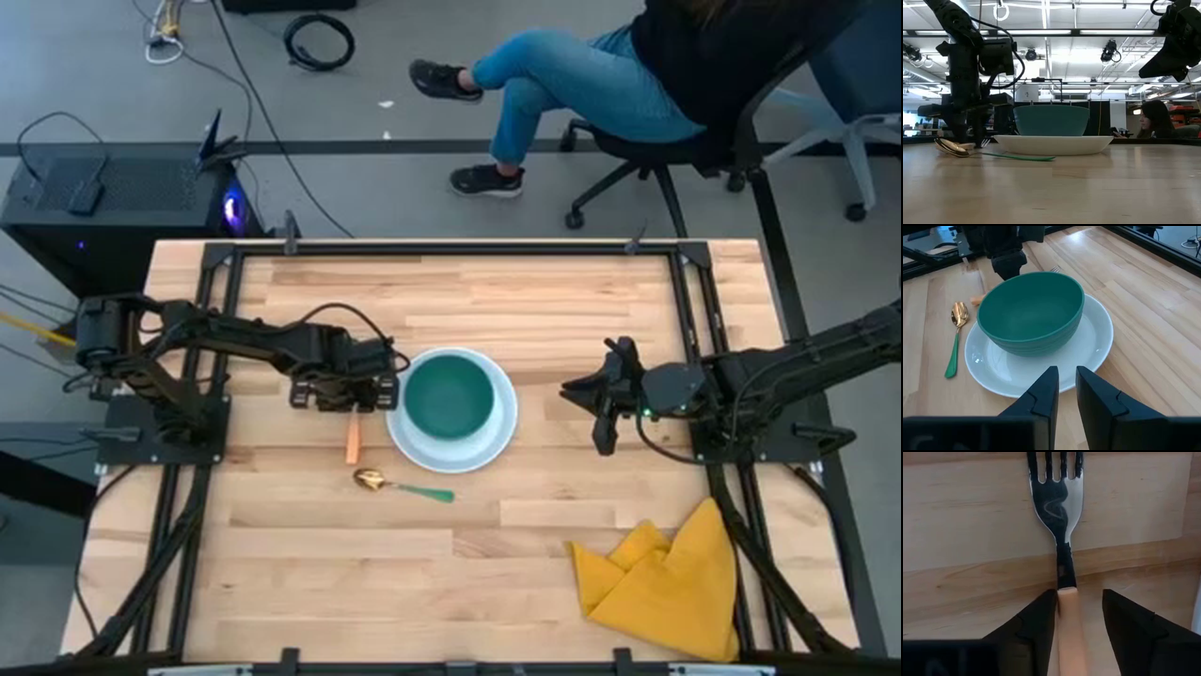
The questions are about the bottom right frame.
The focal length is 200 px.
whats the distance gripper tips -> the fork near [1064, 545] Straight-line range from the fingertips to the fork near [1064, 545]: 3.4 cm.
